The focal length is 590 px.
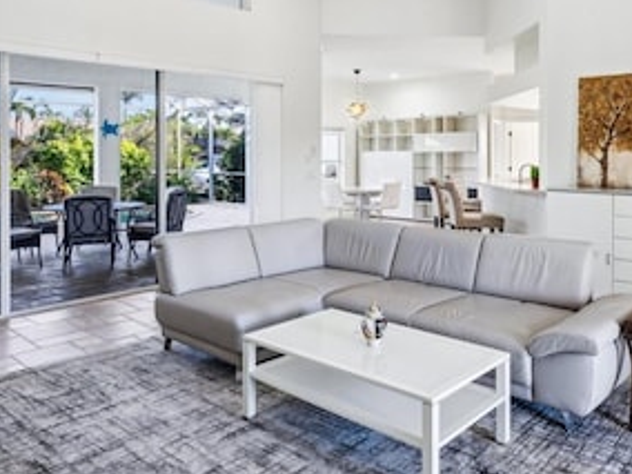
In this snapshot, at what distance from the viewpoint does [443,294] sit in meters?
3.93

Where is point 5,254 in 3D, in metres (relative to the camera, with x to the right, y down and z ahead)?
(-2.62, 0.10, 5.29)

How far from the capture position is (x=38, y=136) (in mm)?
5372

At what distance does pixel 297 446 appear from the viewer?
2.95 m

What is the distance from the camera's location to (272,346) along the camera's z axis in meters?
3.06

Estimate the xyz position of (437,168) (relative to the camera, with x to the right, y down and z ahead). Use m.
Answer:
(2.57, -1.50, 12.17)

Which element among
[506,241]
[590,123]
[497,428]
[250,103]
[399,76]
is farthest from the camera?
[399,76]

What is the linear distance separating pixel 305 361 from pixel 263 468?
0.59m

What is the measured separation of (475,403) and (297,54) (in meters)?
5.40

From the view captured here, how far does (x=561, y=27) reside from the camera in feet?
16.4

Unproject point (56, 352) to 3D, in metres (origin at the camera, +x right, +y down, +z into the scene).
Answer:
(-1.79, 0.76, 4.42)

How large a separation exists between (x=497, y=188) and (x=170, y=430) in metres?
5.06

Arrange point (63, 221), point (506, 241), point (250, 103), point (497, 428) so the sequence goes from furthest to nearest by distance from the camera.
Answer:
point (250, 103) → point (63, 221) → point (506, 241) → point (497, 428)

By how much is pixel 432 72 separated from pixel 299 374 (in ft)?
29.9

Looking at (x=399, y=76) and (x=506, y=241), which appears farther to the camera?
(x=399, y=76)

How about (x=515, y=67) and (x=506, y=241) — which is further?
(x=515, y=67)

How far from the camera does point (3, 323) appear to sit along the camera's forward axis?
5153 millimetres

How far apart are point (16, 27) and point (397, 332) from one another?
4090 mm

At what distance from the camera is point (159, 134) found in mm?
6167

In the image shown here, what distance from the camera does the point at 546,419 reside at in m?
3.14

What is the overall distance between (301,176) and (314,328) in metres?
4.36

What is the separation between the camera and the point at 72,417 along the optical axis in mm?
3365

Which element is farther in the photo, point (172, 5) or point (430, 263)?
point (172, 5)
